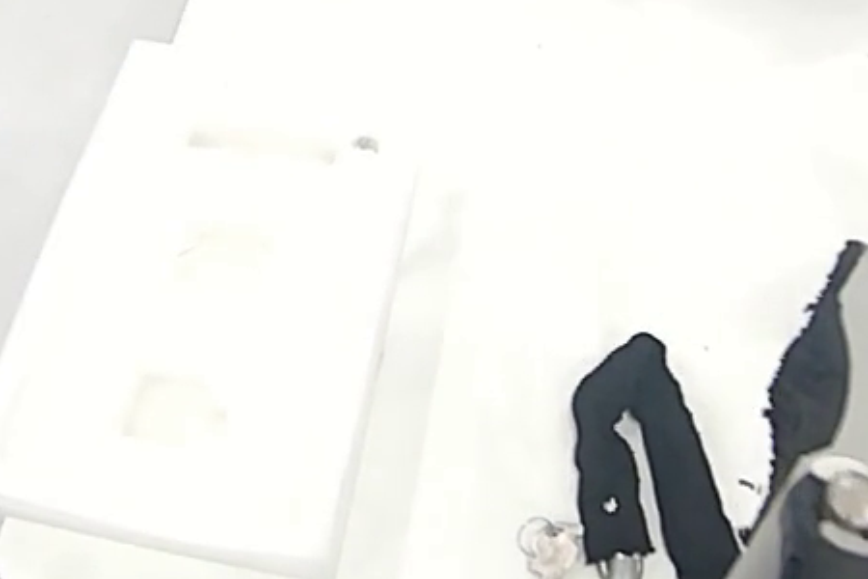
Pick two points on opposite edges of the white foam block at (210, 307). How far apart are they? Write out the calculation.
True size ≈ 19.9 cm
Edges: (36, 270), (379, 343)
Size in pixels = sqrt((379 - 36)^2 + (343 - 270)^2) = 351 px
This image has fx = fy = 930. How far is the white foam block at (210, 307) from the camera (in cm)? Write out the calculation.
Distance = focal length * true size / size in pixels = 930 * 19.9 / 351 = 52.7 cm
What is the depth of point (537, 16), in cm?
65.4
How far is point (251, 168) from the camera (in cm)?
56.0
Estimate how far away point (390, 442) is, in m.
0.499
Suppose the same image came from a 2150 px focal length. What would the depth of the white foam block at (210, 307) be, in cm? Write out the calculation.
Distance = focal length * true size / size in pixels = 2150 * 19.9 / 351 = 121.9 cm
